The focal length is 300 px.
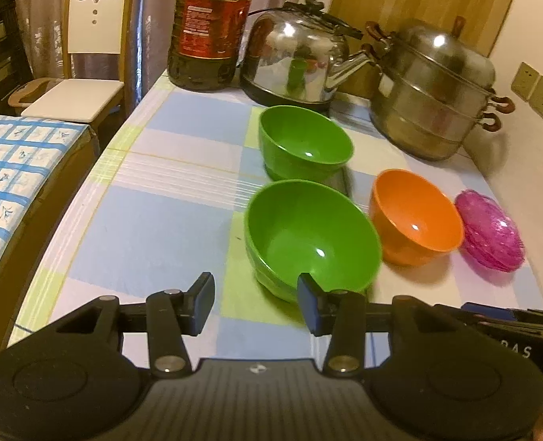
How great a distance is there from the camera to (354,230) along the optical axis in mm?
341

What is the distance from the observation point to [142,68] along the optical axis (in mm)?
1474

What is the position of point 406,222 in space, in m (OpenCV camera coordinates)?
(0.212, 0.005, 0.432)

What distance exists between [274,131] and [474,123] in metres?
0.467

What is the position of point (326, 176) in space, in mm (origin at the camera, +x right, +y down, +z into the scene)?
(80, -64, 422)

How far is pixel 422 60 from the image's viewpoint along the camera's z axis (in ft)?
1.555

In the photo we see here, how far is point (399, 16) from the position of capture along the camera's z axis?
0.577 meters

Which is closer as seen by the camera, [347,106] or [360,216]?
[360,216]

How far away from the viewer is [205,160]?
0.447 metres

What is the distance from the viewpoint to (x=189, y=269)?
0.321 metres

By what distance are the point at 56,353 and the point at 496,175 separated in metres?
0.888

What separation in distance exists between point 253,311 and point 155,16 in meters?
1.646

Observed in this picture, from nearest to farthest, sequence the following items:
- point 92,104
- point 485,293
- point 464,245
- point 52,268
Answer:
point 52,268 < point 485,293 < point 464,245 < point 92,104

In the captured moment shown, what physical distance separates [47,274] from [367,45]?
2.439ft

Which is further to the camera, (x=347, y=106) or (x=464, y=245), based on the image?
(x=347, y=106)

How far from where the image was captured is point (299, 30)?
1.650 ft

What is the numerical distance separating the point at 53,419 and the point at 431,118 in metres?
0.673

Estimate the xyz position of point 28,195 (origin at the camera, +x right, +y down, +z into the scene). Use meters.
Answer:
(-0.671, -0.060, 0.613)

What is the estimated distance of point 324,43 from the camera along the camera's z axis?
0.513 metres

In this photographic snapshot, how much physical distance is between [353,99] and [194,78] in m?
0.428

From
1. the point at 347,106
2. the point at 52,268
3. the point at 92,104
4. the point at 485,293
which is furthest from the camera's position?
the point at 92,104

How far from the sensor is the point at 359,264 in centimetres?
31.9

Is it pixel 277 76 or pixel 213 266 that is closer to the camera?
pixel 213 266
